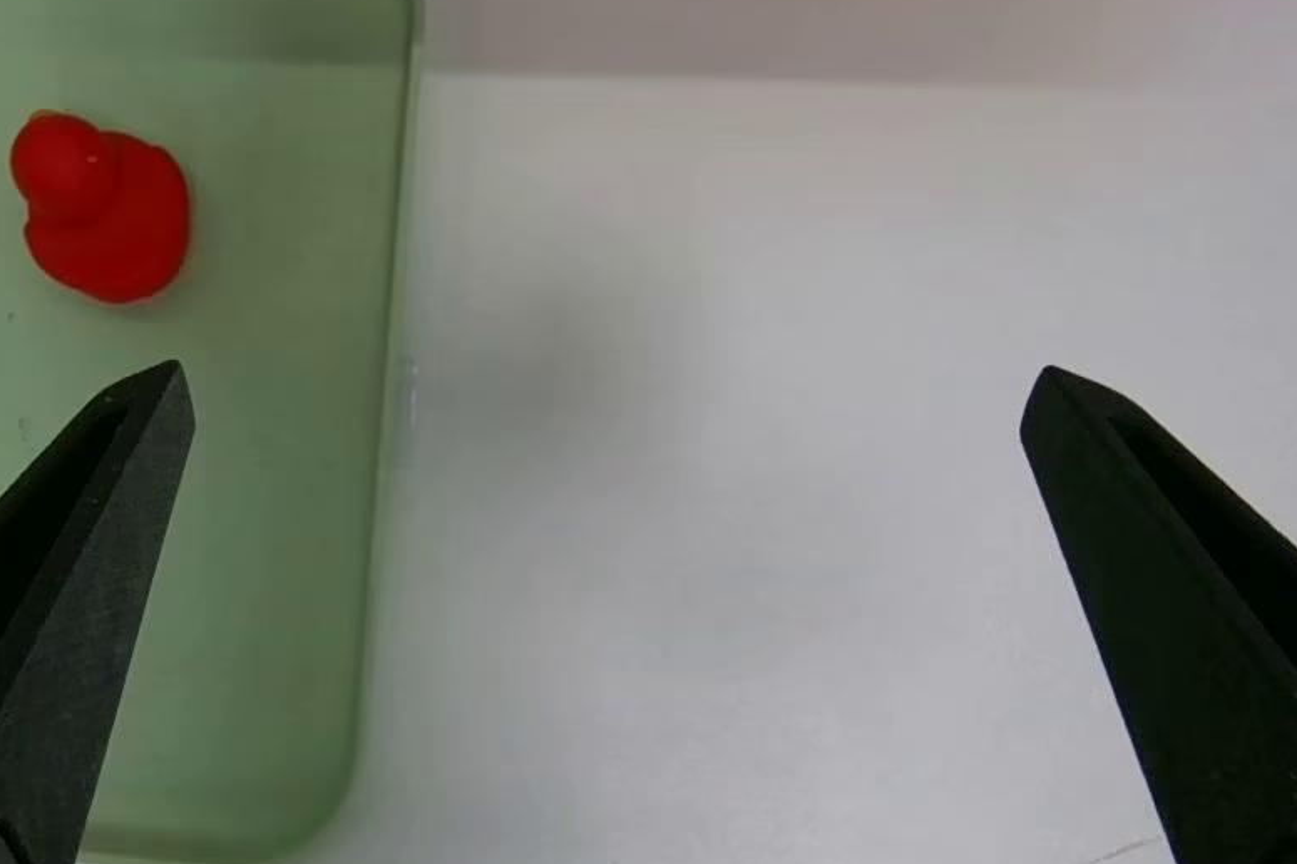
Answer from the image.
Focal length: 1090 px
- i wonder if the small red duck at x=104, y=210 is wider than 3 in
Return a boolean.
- False
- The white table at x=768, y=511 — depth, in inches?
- 11.7 in.
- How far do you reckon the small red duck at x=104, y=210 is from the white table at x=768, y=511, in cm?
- 19.5 cm.
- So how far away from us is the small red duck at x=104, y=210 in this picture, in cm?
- 28.5 cm.
